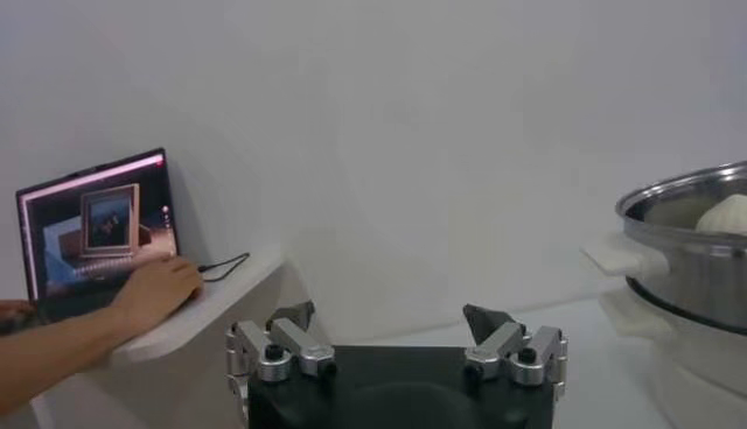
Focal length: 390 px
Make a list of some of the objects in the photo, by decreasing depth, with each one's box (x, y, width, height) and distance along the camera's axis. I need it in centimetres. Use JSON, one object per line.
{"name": "black laptop", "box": [16, 149, 163, 174], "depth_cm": 74.0}
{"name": "metal steamer pot", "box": [582, 162, 165, 233], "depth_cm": 30.2}

